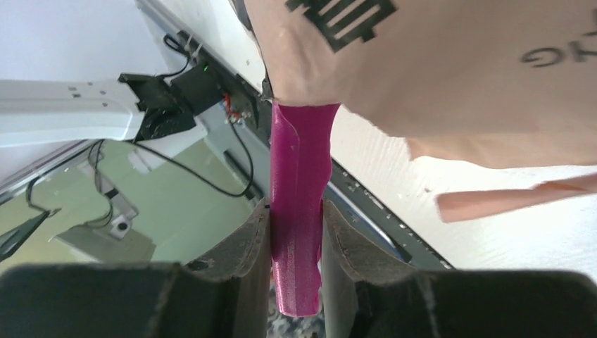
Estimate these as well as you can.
Pick the farther one: the surface at (77, 158) or the surface at (288, 136).
Options: the surface at (288, 136) | the surface at (77, 158)
the surface at (77, 158)
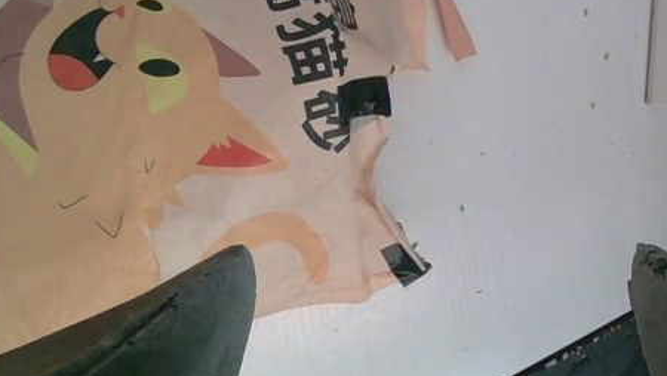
Pick the farther one: the surface at (80, 17) or the surface at (297, 321).
Options: the surface at (297, 321) | the surface at (80, 17)
the surface at (297, 321)
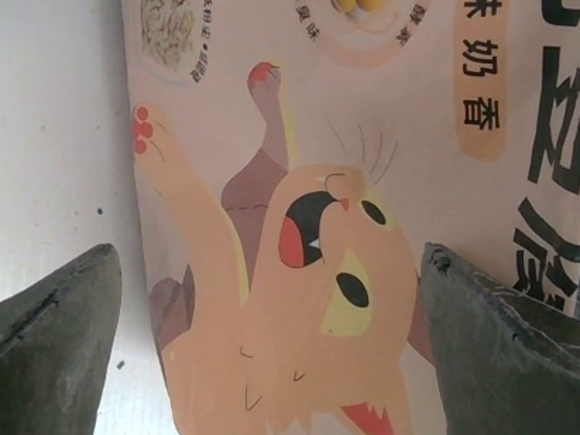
Pick the farther one: the surface at (161, 211) or the surface at (397, 132).
Options: the surface at (161, 211) | the surface at (397, 132)
the surface at (161, 211)
